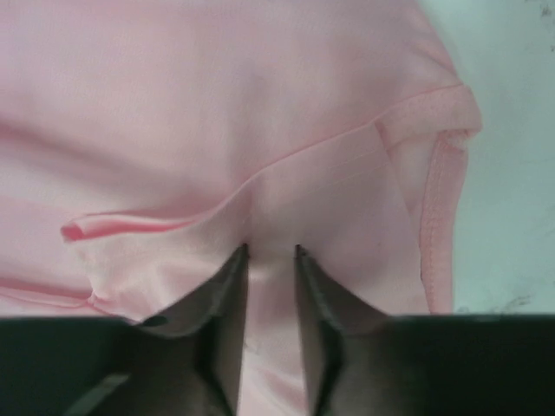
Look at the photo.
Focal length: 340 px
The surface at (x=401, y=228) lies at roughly 5.5 inches from the camera.
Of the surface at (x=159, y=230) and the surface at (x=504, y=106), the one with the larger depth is the surface at (x=159, y=230).
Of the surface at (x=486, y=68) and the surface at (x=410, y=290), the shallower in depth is the surface at (x=486, y=68).
